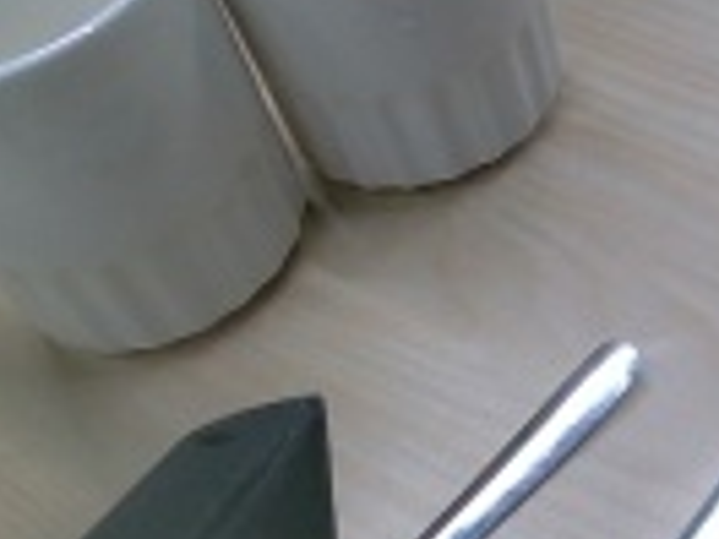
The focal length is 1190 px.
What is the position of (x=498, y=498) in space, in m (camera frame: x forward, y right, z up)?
(0.196, 0.023, -0.038)

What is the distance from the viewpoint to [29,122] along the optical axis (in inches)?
8.17

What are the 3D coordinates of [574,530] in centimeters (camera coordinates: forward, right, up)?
(18.7, 3.5, -4.2)

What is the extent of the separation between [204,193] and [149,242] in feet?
0.043

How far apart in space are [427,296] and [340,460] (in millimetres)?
39

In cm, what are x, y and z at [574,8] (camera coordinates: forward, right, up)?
(28.8, 5.2, 6.3)

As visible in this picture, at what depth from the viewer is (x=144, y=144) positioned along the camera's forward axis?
217mm

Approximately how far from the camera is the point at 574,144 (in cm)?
25.3

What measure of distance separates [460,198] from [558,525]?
86mm

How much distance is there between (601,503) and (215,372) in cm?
8.6

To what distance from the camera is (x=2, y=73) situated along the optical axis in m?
0.202

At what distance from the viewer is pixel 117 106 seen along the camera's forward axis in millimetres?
211

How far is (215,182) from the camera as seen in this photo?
22.9 centimetres

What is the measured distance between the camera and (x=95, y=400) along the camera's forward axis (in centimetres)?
24.6

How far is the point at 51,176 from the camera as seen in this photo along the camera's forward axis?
215 mm

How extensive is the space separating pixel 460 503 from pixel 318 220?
8.4cm

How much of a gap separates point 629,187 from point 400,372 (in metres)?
0.061

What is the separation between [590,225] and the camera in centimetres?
23.4
